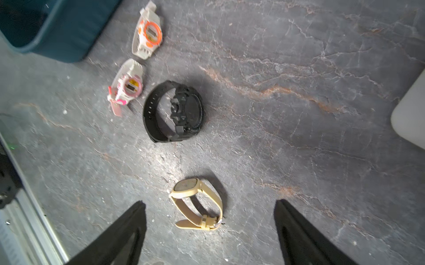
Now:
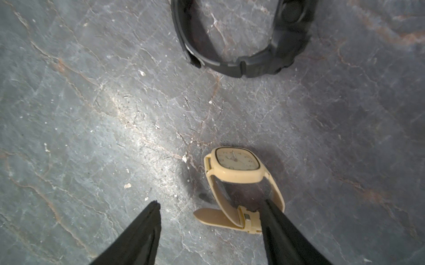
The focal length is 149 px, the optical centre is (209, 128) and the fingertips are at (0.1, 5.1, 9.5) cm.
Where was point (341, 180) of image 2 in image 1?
[262, 185]
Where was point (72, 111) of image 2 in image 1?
[112, 177]
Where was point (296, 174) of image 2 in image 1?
[232, 187]
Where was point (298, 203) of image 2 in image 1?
[239, 206]
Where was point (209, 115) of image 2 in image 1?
[175, 163]
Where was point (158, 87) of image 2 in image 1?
[148, 154]
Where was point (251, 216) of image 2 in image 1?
[207, 219]
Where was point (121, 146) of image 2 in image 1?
[136, 191]
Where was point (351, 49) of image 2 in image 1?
[238, 107]
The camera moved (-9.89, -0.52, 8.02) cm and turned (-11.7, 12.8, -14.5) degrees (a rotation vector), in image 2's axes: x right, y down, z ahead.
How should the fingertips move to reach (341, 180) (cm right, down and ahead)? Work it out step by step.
Same point in image 1: (262, 185)
Lens distortion: small
Corrected for the turn = (262, 185) rotated by (11.7, -12.8, 14.5) degrees = (214, 157)
Parallax in x = 214 - 341 = -127 px
Pixels from centre = 214 - 209 = 5 px
Depth = (focal length * move right - pixels from centre * move ahead) / parallax = (149 * (-9.89) - 5 * 8.02) / (-127) = (-1473.61 - 40.1) / (-127) = -1513.71 / (-127) = 11.9 cm
Right of the camera: about 10.6 cm
Down from the camera: about 4.0 cm
From the fingertips = (right, down, depth) - fingertips = (10.6, 4.0, 11.9) - (0.1, 5.1, 9.5) = (10.5, -1.1, 2.4) cm
Between the fingers? no
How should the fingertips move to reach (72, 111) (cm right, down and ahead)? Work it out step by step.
Same point in image 1: (112, 177)
Lens distortion: small
Corrected for the turn = (112, 177) rotated by (11.7, -12.8, 14.5) degrees = (53, 117)
Parallax in x = 53 - 72 = -19 px
Pixels from centre = 53 - 209 = -156 px
Depth = (focal length * move right - pixels from centre * move ahead) / parallax = (149 * (-9.89) - (-156) * 8.02) / (-19) = (-1473.61 - (-1251.12)) / (-19) = -222.49 / (-19) = 11.7 cm
Right of the camera = (x - centre x) * depth / focal length = (72 - 209) * 11.7 / 149 = -10.8 cm
Down from the camera = (y - centre y) * depth / focal length = (111 - 128) * 11.7 / 149 = -1.3 cm
From the fingertips = (right, down, depth) - fingertips = (-10.8, -1.3, 11.7) - (0.1, 5.1, 9.5) = (-10.9, -6.4, 2.2) cm
Between the fingers? no
